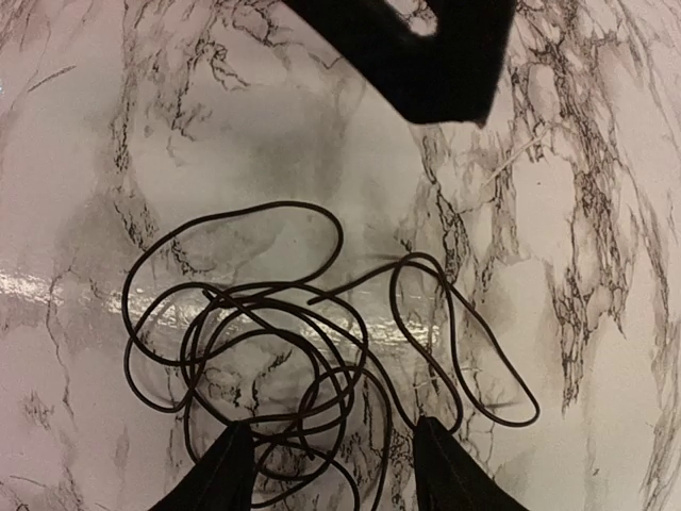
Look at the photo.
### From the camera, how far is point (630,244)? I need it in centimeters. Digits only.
15.9

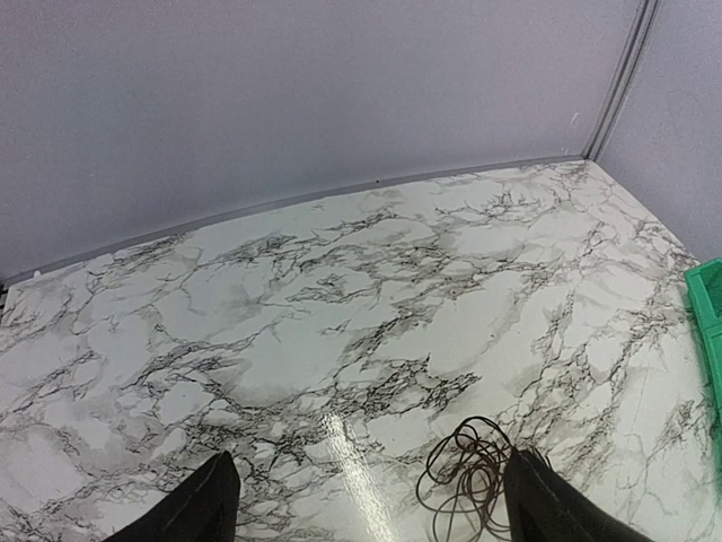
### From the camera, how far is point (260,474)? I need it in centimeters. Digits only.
28.5

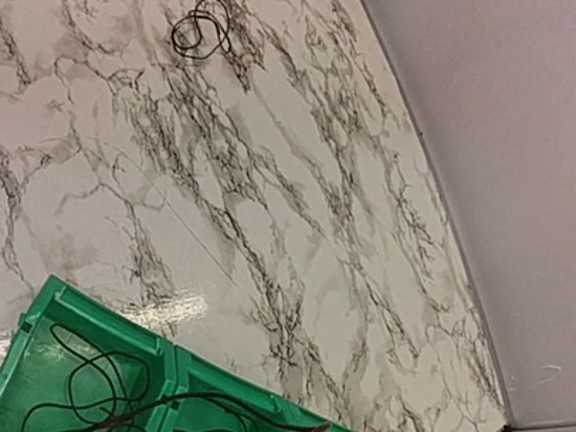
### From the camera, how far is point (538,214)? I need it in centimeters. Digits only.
66.2

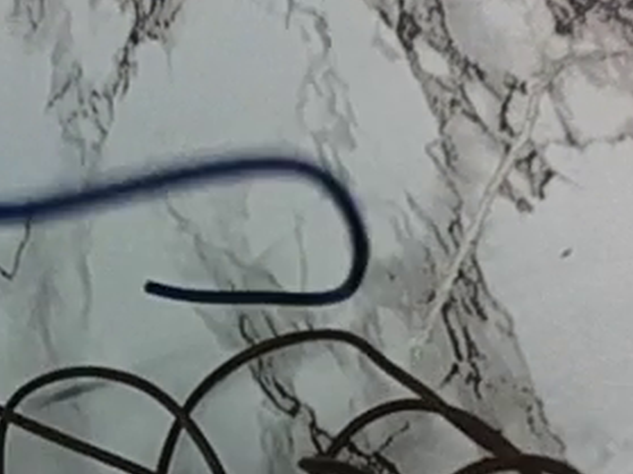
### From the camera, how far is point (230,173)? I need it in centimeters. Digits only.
15.5

